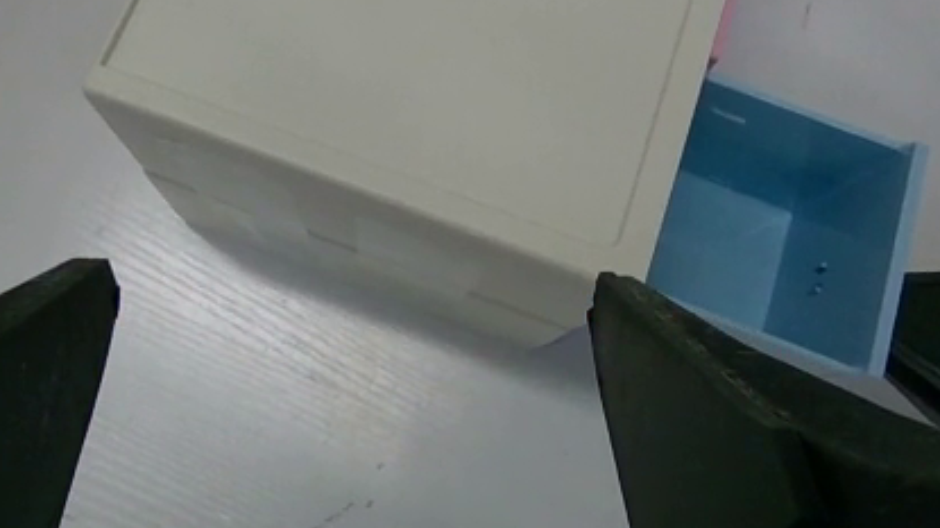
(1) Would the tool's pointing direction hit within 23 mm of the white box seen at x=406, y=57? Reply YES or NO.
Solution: NO
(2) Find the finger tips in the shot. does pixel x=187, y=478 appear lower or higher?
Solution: lower
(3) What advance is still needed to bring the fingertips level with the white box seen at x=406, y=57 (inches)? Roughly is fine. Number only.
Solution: 4
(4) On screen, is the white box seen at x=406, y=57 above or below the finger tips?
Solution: above
